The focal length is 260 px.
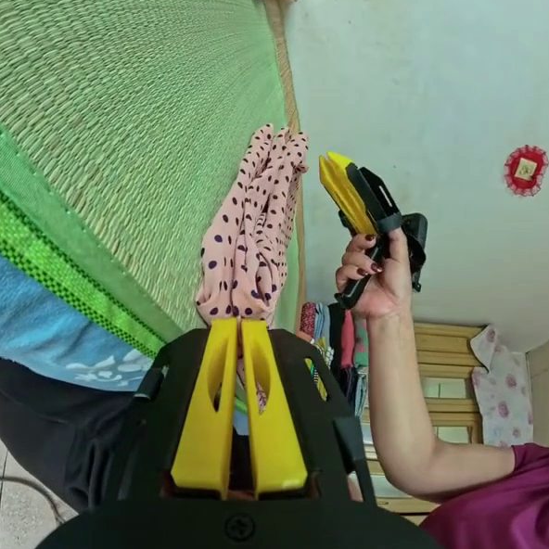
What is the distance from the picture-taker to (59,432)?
0.163 metres

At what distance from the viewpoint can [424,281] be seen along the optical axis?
1682mm

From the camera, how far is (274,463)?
2.26 inches

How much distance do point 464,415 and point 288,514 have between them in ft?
7.732

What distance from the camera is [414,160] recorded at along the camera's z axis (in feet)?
3.326

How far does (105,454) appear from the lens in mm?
157

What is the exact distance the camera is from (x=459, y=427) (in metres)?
1.526

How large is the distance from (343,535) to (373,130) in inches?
45.99

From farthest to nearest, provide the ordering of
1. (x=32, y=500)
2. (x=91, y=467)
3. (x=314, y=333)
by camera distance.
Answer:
(x=314, y=333), (x=32, y=500), (x=91, y=467)

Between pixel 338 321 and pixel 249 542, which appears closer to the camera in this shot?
pixel 249 542

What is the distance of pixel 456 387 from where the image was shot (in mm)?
1693

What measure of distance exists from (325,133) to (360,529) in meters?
1.156

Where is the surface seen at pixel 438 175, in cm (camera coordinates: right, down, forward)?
(73.5, -47.1, 104.2)

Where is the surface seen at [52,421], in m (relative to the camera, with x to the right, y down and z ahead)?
(-0.220, 0.136, 0.168)

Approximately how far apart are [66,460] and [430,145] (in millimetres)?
1354

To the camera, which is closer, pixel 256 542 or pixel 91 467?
pixel 256 542

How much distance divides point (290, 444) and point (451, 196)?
141.8cm

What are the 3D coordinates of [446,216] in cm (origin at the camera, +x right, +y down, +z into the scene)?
(88.7, -33.4, 121.2)

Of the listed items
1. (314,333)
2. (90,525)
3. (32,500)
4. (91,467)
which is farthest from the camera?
(314,333)

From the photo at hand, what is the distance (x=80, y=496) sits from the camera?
14.5 cm

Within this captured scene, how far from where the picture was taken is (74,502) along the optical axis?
145 mm

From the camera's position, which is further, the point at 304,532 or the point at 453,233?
the point at 453,233

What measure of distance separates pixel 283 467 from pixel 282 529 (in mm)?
19
